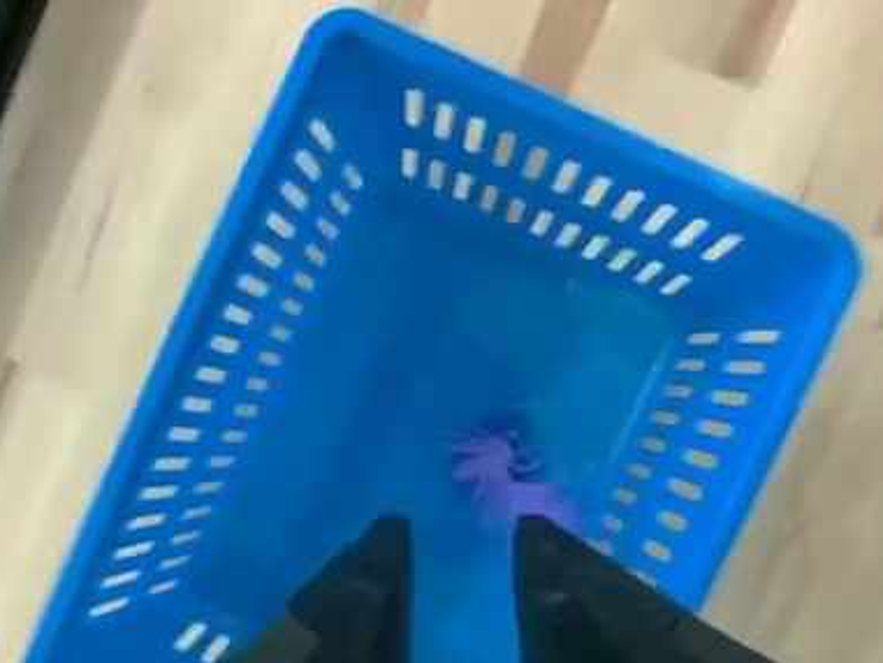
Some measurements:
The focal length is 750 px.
The purple spider near column 501, row 474 lies ahead of the gripper tips, along the gripper axis, by 0.085 meters.
Relative to my fingers, the purple spider near column 501, row 474 is on my right.
